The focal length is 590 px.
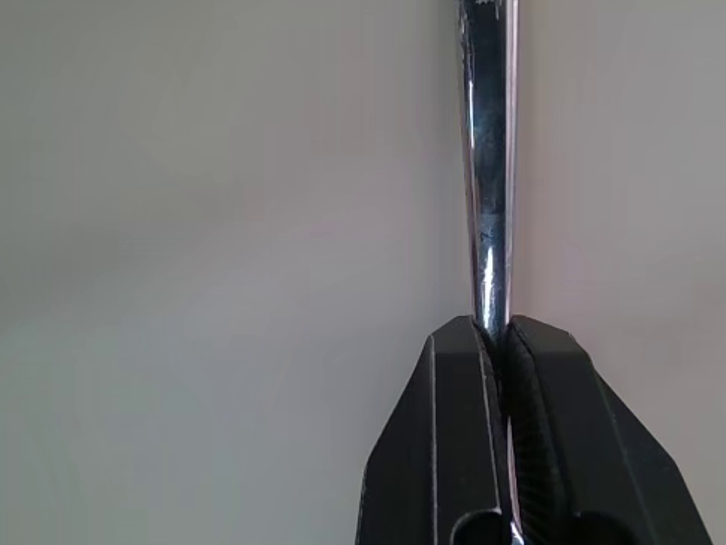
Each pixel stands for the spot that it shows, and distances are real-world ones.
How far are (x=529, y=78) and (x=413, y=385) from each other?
0.064m

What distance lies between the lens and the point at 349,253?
109 millimetres

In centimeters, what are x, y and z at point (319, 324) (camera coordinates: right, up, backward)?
(-0.8, -0.9, -10.8)

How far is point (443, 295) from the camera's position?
0.107m

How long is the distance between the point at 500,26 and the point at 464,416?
61mm

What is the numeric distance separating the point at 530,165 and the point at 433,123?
19mm

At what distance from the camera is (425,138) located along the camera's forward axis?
0.354 feet

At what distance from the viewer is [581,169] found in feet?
0.348

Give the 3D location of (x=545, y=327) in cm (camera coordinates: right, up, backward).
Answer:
(2.6, -0.8, -8.4)

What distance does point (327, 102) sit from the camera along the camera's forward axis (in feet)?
0.361

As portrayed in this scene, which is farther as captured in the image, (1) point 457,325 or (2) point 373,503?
(1) point 457,325

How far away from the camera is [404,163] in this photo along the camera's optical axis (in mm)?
108

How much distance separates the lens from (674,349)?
102mm

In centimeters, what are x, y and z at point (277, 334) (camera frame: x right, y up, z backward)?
(-1.5, -1.1, -10.9)

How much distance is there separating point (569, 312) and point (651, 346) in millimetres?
16

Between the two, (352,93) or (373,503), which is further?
(352,93)

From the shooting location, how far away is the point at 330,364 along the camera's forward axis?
10.8cm

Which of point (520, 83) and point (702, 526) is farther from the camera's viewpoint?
point (520, 83)

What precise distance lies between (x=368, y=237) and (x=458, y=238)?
0.054 feet

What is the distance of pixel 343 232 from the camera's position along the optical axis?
109 millimetres
